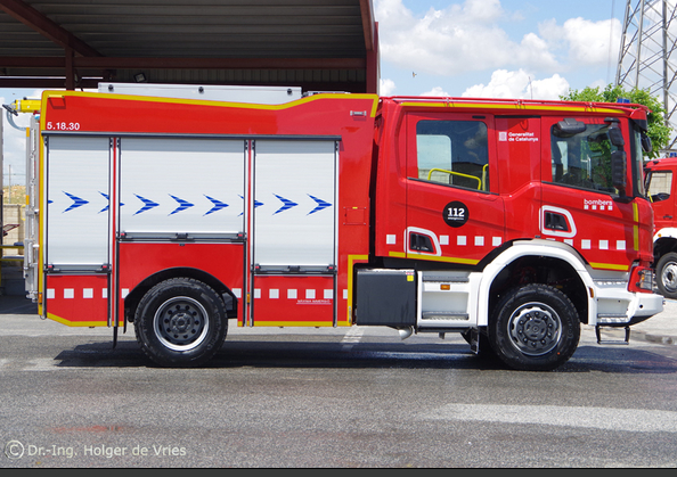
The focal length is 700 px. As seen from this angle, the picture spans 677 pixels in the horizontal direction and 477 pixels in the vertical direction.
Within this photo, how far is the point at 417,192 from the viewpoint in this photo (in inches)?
303

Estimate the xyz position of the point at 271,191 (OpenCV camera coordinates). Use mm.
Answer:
(-738, -517, 7758)

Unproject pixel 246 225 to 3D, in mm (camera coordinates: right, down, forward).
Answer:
(-1013, -138, 7740)

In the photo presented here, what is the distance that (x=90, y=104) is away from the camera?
763 centimetres

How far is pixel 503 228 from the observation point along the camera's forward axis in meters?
7.74

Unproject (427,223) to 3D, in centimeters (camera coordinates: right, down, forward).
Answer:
(99, -16, 772)

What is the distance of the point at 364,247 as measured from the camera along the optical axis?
7.78m

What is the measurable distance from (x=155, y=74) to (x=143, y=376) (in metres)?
12.9

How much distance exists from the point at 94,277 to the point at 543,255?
16.2 feet

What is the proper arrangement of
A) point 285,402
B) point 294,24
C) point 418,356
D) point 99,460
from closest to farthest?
point 99,460, point 285,402, point 418,356, point 294,24

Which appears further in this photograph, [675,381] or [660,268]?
[660,268]

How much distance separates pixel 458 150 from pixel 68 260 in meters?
4.46

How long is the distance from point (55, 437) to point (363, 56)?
1405cm

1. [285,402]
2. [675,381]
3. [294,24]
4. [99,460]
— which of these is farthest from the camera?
[294,24]

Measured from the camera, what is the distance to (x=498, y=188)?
777 centimetres

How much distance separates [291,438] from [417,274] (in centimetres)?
313

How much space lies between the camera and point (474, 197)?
7728mm

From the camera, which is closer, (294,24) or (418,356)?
(418,356)

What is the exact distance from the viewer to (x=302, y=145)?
25.5 ft

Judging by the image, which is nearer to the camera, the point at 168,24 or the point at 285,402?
the point at 285,402

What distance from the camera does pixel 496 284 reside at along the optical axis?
27.0 feet

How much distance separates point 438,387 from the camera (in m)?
6.96

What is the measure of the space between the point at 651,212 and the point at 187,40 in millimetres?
11971
